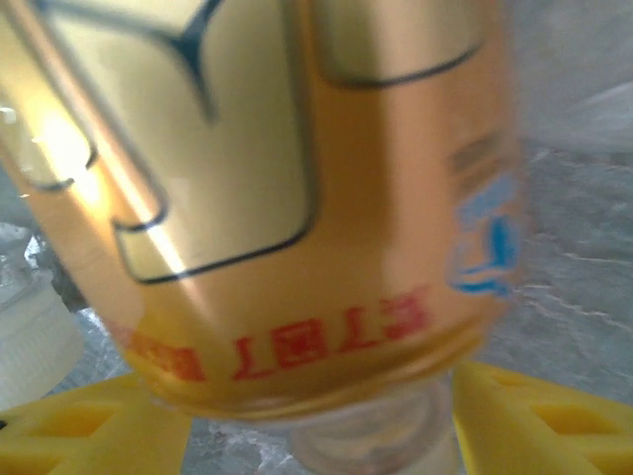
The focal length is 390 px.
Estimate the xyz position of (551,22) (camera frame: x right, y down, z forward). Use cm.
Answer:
(5.5, -5.0, 9.0)

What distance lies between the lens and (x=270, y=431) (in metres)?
0.115

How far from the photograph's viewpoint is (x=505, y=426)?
0.220ft

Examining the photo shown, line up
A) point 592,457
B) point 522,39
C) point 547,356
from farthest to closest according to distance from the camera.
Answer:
point 547,356 > point 522,39 > point 592,457

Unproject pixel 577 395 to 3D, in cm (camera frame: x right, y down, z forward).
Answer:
(4.8, 3.0, 7.2)

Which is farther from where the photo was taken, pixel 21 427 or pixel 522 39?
pixel 522 39

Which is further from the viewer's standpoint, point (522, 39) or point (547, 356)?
point (547, 356)

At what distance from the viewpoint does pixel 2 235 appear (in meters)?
0.095

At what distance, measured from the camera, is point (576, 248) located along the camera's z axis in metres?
0.106

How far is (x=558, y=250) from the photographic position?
0.106m

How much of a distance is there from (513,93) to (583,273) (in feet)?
0.180

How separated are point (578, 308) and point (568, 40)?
0.072 meters

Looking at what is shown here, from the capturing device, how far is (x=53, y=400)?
71 mm

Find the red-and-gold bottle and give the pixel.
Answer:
[277,198]

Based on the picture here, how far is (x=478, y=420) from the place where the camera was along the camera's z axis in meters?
0.079

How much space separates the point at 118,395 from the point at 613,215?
0.127 metres

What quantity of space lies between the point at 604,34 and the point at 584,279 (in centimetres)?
6.3

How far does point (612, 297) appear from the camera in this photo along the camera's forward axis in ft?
0.363
